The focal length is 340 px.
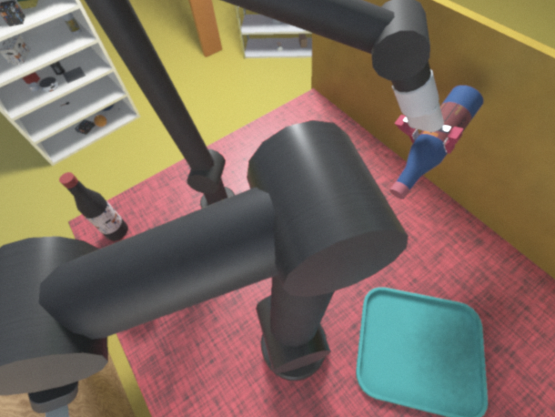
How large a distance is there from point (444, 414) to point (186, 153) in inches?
27.89

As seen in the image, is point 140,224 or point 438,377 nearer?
point 438,377

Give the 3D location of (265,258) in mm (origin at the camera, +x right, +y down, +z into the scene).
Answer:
(-10, 39, 270)

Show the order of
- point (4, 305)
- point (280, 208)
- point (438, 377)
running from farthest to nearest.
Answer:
point (438, 377), point (4, 305), point (280, 208)

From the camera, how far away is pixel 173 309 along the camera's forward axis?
295 millimetres

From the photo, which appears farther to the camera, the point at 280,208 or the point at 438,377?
the point at 438,377

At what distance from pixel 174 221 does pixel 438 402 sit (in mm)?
642

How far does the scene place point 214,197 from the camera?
33.35 inches

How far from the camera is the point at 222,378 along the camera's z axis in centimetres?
70.5

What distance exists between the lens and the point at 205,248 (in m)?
0.271

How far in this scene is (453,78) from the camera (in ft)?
2.334

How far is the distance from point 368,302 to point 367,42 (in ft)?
1.768

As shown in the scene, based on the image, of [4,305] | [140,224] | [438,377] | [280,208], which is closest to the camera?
[280,208]

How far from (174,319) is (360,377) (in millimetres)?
420

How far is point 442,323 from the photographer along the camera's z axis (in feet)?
2.396

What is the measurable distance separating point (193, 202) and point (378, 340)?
1.897 ft

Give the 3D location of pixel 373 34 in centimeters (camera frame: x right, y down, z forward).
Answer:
(12.2, -22.3, 43.8)

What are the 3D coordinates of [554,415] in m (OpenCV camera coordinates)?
(0.512, 0.383, 0.633)

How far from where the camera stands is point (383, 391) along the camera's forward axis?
67.0cm

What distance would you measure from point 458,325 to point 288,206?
0.653 meters

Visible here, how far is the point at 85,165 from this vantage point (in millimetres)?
1962

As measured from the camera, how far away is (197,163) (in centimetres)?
74.2
